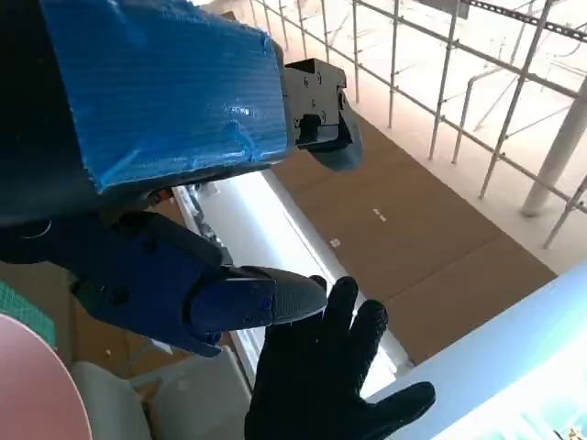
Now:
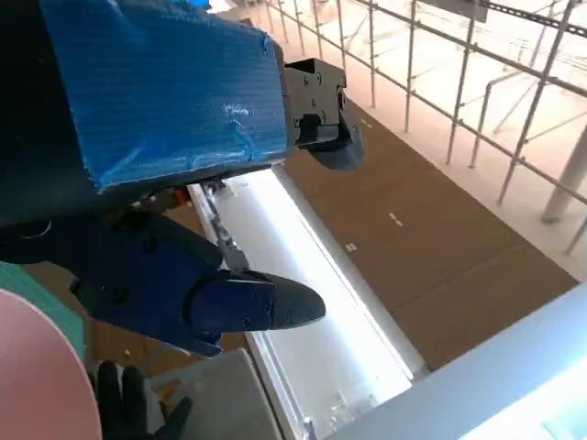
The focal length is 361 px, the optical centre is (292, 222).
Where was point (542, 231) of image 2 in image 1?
[521, 225]
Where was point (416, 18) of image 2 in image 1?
[400, 14]
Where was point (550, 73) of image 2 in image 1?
[529, 70]
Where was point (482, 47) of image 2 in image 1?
[464, 43]
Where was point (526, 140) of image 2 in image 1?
[507, 136]
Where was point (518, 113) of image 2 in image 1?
[499, 109]
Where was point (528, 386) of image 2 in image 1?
[509, 377]
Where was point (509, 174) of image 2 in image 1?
[490, 170]
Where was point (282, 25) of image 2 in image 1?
[265, 19]
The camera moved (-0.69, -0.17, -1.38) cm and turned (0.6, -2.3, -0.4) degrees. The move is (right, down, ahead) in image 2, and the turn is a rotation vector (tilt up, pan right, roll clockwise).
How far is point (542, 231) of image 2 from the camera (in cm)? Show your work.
Match in image 1: (521, 225)
Lens distortion: small
Corrected for the turn = (521, 225) rotated by (-0.6, 2.3, 0.4) degrees = (542, 231)
Parallax in x = 542 - 542 = 0 px, too small to triangulate
Estimated depth: about 232.7 cm
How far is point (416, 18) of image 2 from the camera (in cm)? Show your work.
Match in image 1: (400, 14)
Lens distortion: small
Corrected for the turn = (400, 14) rotated by (-0.6, 2.3, 0.4) degrees = (417, 17)
Parallax in x = 417 - 416 = 1 px, too small to triangulate
Estimated depth: about 300.1 cm
